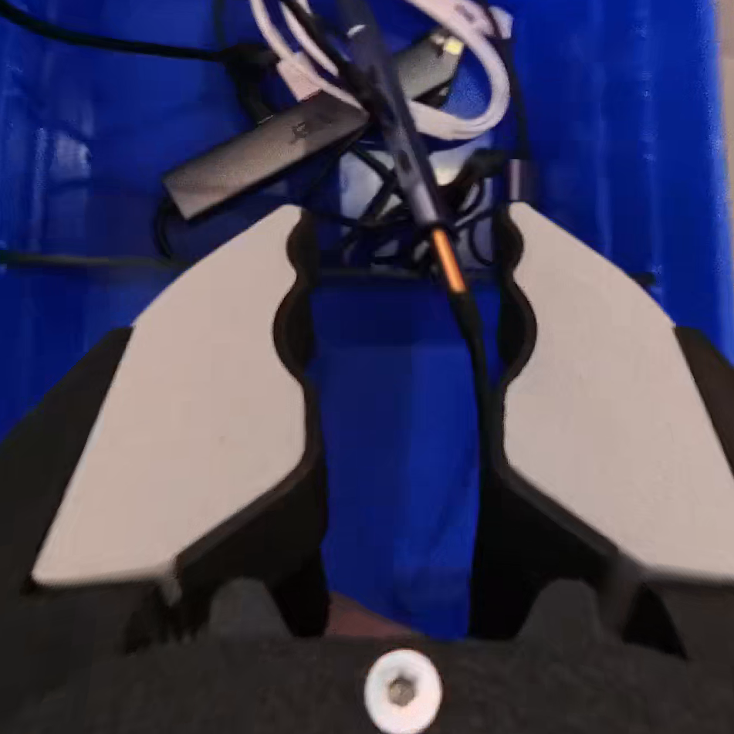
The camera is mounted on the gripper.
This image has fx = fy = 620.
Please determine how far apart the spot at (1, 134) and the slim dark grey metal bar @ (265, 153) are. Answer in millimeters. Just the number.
95
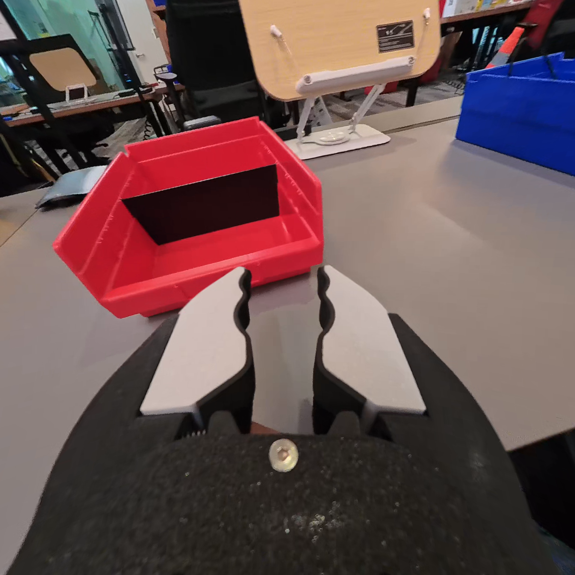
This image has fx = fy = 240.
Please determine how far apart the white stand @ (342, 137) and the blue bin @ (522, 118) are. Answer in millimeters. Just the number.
307
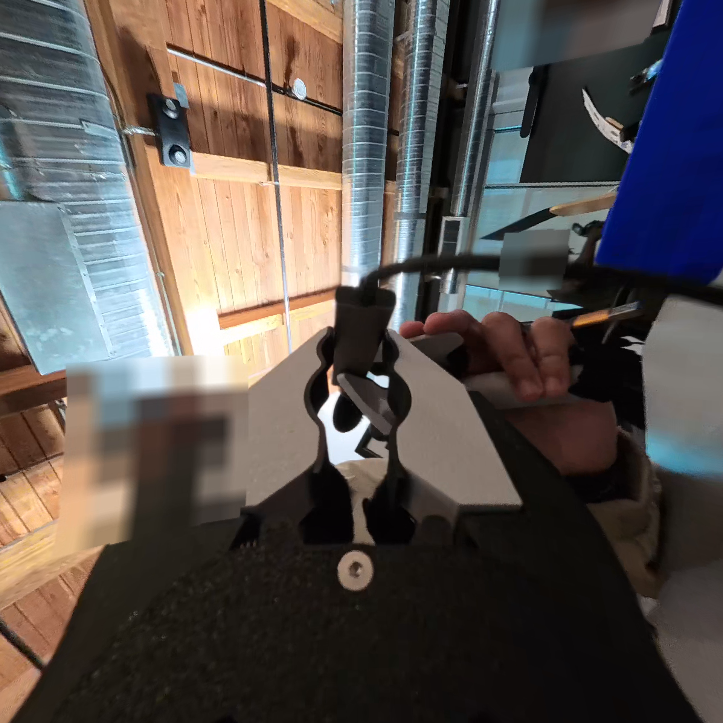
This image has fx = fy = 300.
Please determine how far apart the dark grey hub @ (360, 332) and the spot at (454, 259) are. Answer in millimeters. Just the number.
48
